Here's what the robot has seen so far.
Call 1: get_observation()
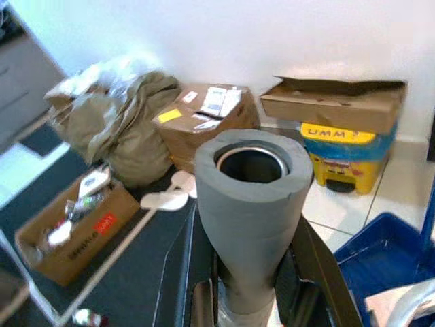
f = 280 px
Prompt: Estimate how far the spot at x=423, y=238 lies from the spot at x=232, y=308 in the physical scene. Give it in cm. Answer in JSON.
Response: {"estimate_cm": 81.0}

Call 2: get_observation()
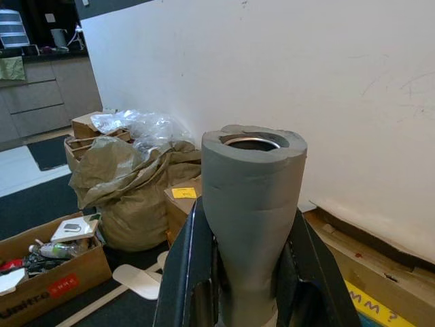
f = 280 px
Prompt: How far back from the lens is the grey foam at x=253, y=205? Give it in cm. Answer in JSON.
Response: {"estimate_cm": 6.3}

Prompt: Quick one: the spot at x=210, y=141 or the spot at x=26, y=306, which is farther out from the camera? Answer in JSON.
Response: {"estimate": "spot at x=26, y=306"}

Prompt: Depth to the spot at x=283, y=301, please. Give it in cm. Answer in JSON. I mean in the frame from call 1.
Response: {"estimate_cm": 7.6}

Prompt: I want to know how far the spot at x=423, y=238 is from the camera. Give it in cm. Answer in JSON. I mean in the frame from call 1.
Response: {"estimate_cm": 69.4}

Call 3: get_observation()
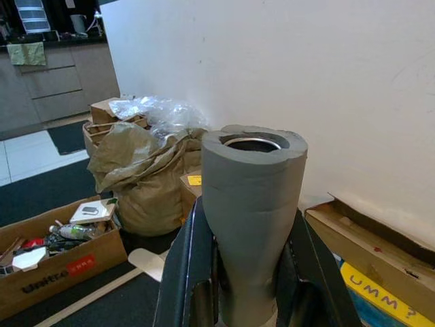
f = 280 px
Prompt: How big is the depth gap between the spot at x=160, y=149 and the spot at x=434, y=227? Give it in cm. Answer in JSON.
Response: {"estimate_cm": 44.5}

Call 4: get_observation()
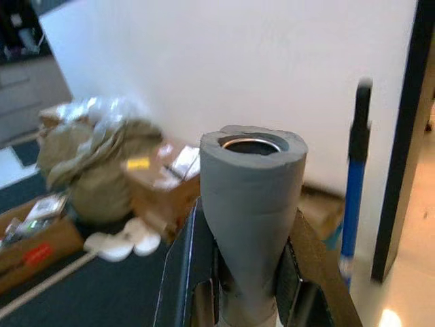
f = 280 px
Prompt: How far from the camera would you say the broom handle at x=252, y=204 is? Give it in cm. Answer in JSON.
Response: {"estimate_cm": 5.9}

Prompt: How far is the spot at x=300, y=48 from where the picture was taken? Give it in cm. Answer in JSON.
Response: {"estimate_cm": 74.5}

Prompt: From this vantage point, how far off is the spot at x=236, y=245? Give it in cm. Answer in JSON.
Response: {"estimate_cm": 6.6}

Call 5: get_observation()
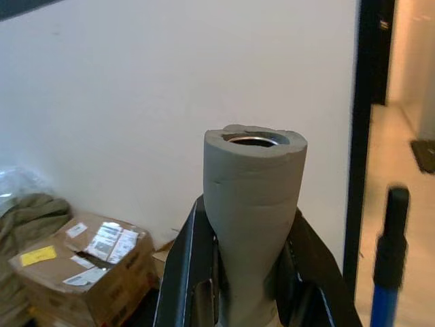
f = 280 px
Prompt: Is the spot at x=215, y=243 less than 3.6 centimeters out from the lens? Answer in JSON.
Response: {"estimate": false}

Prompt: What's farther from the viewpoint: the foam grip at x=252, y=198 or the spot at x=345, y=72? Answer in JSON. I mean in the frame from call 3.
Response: {"estimate": "spot at x=345, y=72"}

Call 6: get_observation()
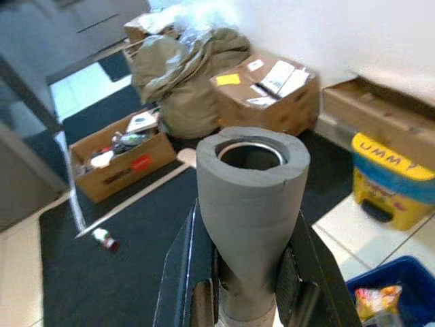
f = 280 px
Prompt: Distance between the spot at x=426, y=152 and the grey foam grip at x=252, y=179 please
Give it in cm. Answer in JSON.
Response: {"estimate_cm": 79.3}

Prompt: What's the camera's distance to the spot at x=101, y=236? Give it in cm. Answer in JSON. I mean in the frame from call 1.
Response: {"estimate_cm": 121.7}

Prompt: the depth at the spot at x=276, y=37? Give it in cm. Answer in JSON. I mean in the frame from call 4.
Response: {"estimate_cm": 77.9}

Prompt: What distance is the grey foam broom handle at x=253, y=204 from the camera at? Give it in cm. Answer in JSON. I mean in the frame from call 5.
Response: {"estimate_cm": 6.3}

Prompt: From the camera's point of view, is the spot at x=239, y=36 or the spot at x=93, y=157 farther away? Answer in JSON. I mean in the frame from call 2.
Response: {"estimate": "spot at x=93, y=157"}

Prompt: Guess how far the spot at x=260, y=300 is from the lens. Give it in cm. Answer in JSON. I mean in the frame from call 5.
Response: {"estimate_cm": 8.1}

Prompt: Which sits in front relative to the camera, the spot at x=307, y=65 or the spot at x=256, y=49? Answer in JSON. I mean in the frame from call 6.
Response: {"estimate": "spot at x=307, y=65"}

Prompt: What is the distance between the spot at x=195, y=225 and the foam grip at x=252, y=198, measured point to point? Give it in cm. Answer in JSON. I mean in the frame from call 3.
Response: {"estimate_cm": 2.2}

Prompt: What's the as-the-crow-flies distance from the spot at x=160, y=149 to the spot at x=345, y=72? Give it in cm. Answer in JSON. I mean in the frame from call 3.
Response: {"estimate_cm": 74.0}

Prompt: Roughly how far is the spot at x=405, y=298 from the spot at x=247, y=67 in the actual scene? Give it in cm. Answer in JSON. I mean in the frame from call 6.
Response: {"estimate_cm": 100.5}

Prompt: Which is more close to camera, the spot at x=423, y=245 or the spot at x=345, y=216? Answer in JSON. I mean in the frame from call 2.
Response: {"estimate": "spot at x=423, y=245"}

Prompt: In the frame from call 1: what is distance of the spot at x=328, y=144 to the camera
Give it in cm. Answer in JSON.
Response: {"estimate_cm": 86.5}

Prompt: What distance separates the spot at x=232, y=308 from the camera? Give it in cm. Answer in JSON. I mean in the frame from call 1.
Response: {"estimate_cm": 9.0}

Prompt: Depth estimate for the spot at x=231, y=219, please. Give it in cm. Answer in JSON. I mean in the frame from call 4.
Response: {"estimate_cm": 6.3}

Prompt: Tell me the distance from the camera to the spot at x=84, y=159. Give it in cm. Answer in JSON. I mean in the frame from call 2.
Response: {"estimate_cm": 112.1}

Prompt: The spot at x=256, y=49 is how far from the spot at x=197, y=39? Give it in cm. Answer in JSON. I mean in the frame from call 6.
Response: {"estimate_cm": 28.5}

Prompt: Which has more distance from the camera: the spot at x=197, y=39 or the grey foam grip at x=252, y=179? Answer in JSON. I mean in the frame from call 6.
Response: {"estimate": "spot at x=197, y=39"}

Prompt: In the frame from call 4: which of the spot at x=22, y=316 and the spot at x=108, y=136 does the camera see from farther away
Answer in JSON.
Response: {"estimate": "spot at x=108, y=136"}

